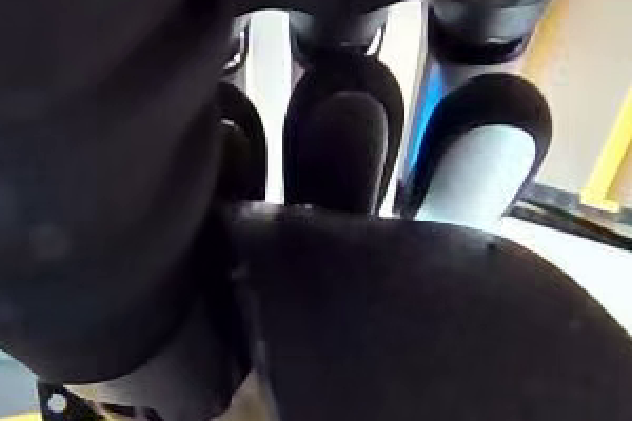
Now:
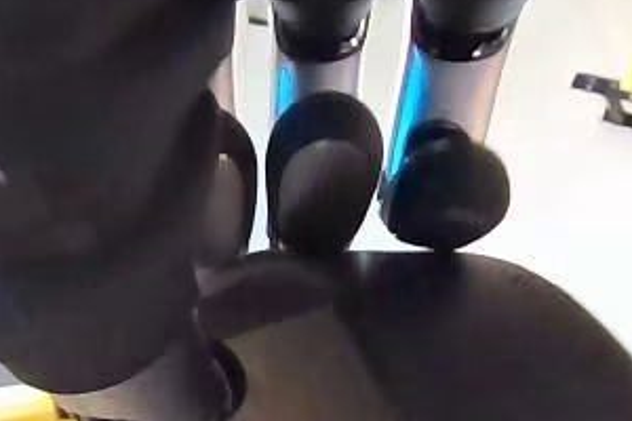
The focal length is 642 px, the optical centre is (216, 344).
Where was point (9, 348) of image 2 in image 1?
on the gripper
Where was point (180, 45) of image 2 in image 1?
on the gripper
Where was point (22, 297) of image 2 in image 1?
on the gripper
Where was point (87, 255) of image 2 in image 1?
on the gripper
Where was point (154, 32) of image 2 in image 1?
on the gripper
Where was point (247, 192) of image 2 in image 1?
on the gripper
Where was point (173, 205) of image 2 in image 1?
on the gripper
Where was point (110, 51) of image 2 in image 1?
on the gripper
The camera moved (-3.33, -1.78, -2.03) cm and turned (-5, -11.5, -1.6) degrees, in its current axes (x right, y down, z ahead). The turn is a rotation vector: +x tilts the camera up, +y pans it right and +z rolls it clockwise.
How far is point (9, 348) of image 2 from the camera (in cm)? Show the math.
In image 1: it moves with the camera, so can't triangulate
Depth ≈ 7.3 cm
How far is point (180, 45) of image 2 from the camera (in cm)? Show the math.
In image 1: it moves with the camera, so can't triangulate
Depth ≈ 5.6 cm
